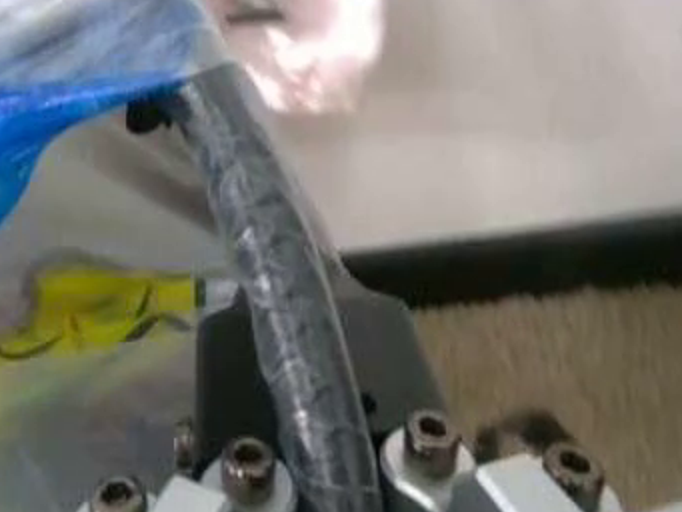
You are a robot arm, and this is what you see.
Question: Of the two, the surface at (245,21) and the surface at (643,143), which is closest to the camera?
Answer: The surface at (245,21), I think.

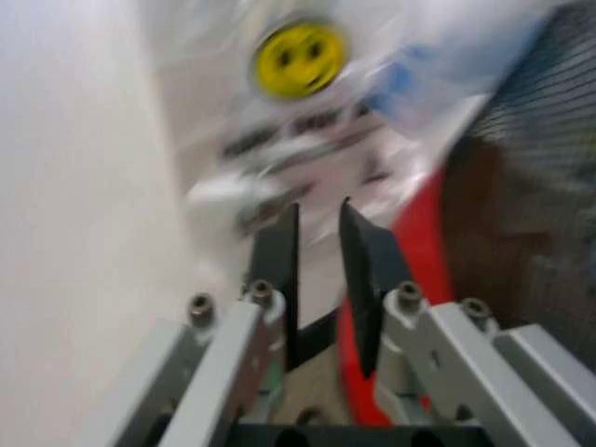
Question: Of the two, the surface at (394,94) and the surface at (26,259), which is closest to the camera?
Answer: The surface at (26,259), I think.

